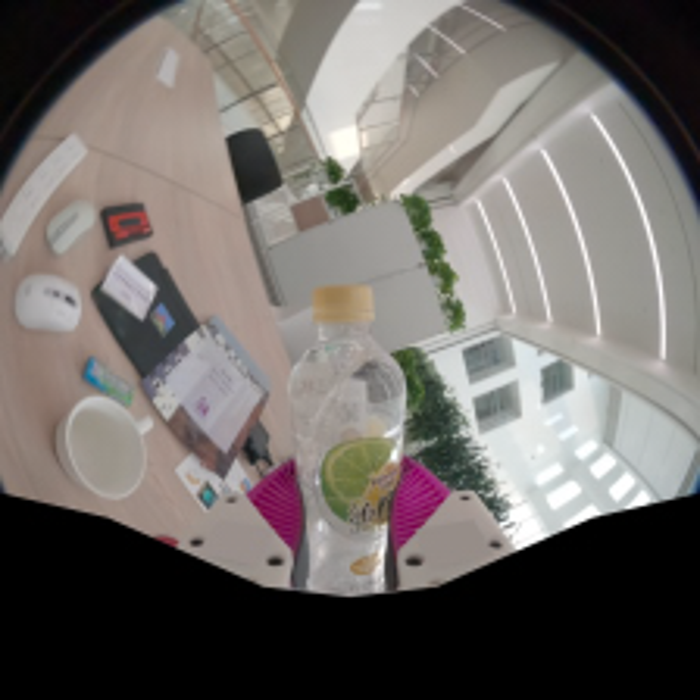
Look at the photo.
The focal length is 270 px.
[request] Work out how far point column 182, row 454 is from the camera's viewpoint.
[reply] Estimated at 0.335 m.
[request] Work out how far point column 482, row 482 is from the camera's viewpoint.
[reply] Estimated at 2.675 m.
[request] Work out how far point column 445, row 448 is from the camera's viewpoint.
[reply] Estimated at 3.576 m.
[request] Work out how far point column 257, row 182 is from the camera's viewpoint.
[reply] Estimated at 1.161 m.
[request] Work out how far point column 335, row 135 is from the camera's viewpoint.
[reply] Estimated at 3.852 m.
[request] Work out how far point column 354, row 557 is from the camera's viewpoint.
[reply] Estimated at 0.116 m.
